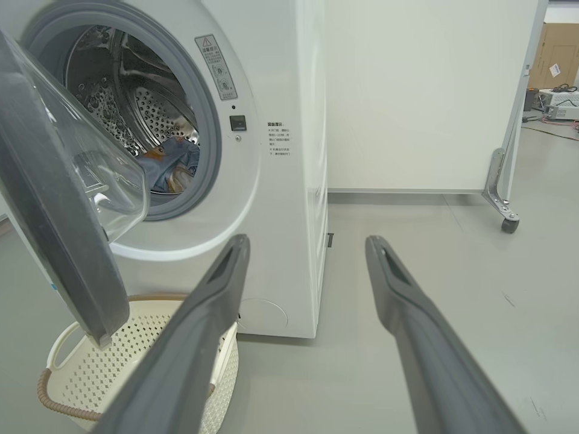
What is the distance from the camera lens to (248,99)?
0.39m

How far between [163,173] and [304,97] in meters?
0.33

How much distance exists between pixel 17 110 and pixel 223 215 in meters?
0.33

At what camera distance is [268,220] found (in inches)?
18.25

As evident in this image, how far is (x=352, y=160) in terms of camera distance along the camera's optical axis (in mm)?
1018

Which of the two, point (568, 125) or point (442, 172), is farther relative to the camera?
point (568, 125)

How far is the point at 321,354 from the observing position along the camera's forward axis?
604 millimetres

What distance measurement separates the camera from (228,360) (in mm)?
482

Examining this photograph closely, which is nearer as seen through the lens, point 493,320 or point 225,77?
point 225,77

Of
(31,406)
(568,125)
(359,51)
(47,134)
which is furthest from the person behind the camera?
(568,125)

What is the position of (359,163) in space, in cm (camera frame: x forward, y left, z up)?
(102.0, -23.8, 18.3)

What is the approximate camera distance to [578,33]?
2029mm

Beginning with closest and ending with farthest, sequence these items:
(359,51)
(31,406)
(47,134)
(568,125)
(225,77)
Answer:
(47,134)
(225,77)
(31,406)
(359,51)
(568,125)

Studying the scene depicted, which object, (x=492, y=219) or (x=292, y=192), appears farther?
(x=492, y=219)

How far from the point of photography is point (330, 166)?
1036 millimetres

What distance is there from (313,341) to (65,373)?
449 mm

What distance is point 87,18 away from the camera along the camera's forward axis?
14.30 inches

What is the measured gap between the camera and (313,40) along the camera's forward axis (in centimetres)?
42.9

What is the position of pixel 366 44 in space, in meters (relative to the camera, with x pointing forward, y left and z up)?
(0.830, -0.217, 0.487)

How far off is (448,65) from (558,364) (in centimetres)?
77.9

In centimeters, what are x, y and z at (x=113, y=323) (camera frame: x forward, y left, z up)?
(23.9, 14.2, -8.6)

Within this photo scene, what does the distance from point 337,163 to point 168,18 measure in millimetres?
745

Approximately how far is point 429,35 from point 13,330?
131.6 centimetres
